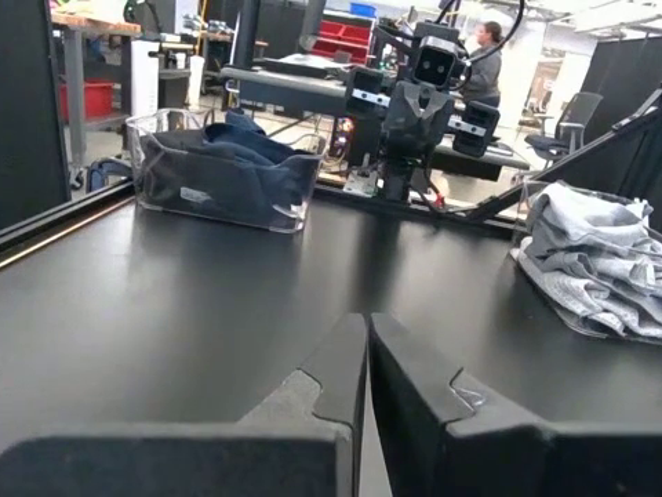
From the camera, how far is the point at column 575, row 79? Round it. 410cm
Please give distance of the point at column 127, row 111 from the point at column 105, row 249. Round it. 352cm
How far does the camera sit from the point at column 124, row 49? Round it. 339cm
